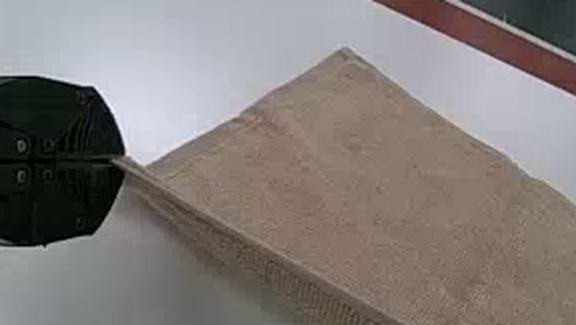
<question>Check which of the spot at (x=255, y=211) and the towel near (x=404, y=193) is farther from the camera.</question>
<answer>the towel near (x=404, y=193)</answer>
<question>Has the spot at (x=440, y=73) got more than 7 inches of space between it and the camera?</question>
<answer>yes</answer>
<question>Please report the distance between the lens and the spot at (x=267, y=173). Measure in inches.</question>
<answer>11.7 inches</answer>
